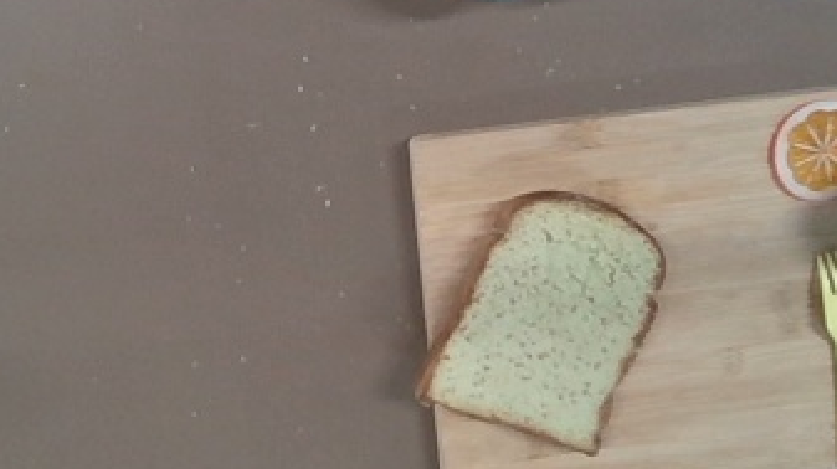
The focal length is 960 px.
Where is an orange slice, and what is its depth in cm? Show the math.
Pixel: (820, 142)
Edges: (820, 100), (820, 199)
Span in pixels = 199 - 100 = 99 px
Actual span ~ 5.8 cm
Distance = focal length * actual span / span in pixels = 960 * 5.8 / 99 = 56.2 cm
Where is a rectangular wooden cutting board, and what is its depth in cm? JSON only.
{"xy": [726, 395], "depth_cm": 58.2}
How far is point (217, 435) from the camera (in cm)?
59.0
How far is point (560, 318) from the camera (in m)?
0.550
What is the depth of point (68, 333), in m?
0.575
